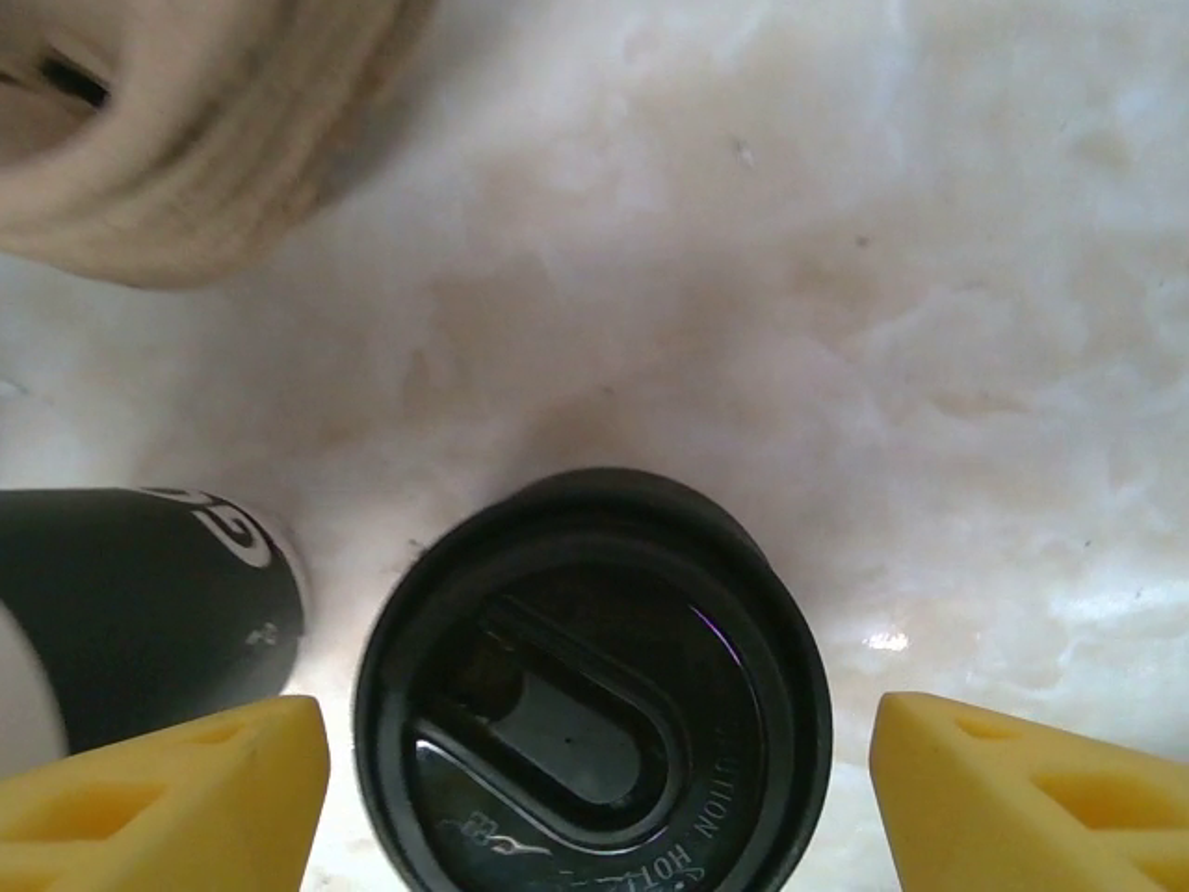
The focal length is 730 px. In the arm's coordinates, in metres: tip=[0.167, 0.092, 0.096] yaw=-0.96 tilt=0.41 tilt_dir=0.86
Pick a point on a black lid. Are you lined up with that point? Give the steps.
Black lid: at (589, 679)
Spot straight below the gripper: (617, 654)
Offset right in the picture ≈ -0.004 m
Offset up in the picture ≈ -0.004 m
Picture right, in the arm's axes = (cos(yaw), sin(yaw)) = (cos(-0.96), sin(-0.96)) = (0.574, -0.819)
Picture up, in the arm's axes = (-sin(yaw), cos(yaw)) = (0.819, 0.574)
Move = offset right × picture right + offset up × picture up = -0.004 × (0.574, -0.819) + (-0.004) × (0.819, 0.574) = (-0.006, 0.001) m
Goal = tip + move = (0.167, 0.092) + (-0.006, 0.001) = (0.161, 0.093) m
Length of the move = √((-0.006)² + 0.001²) = 0.006 m
Lined up (within 0.02 m)? 0.006 < 0.02, so yes
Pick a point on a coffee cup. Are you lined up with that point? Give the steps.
Coffee cup: at (140, 604)
Spot straight below the gripper: (617, 654)
Offset right in the picture ≈ -0.079 m
Offset up in the picture ≈ 0.009 m
Picture right, in the arm's axes = (cos(yaw), sin(yaw)) = (cos(-0.96), sin(-0.96)) = (0.574, -0.819)
Picture up, in the arm's axes = (-sin(yaw), cos(yaw)) = (0.819, 0.574)
Move = offset right × picture right + offset up × picture up = -0.079 × (0.574, -0.819) + 0.009 × (0.819, 0.574) = (-0.038, 0.070) m
Goal = tip + move = (0.167, 0.092) + (-0.038, 0.070) = (0.129, 0.162) m
Length of the move = √((-0.038)² + 0.070²) = 0.080 m
Lined up (within 0.02 m)? 0.080 ≥ 0.02, so no
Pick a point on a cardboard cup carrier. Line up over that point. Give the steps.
Cardboard cup carrier: at (186, 110)
Spot straight below the gripper: (617, 654)
Offset right in the picture ≈ -0.057 m
Offset up in the picture ≈ 0.083 m
Picture right, in the arm's axes = (cos(yaw), sin(yaw)) = (cos(-0.96), sin(-0.96)) = (0.574, -0.819)
Picture up, in the arm's axes = (-sin(yaw), cos(yaw)) = (0.819, 0.574)
Move = offset right × picture right + offset up × picture up = -0.057 × (0.574, -0.819) + 0.083 × (0.819, 0.574) = (0.035, 0.094) m
Goal = tip + move = (0.167, 0.092) + (0.035, 0.094) = (0.202, 0.186) m
Length of the move = √(0.035² + 0.094²) = 0.100 m
Lined up before the move (within 0.02 m)? 0.100 ≥ 0.02, so no
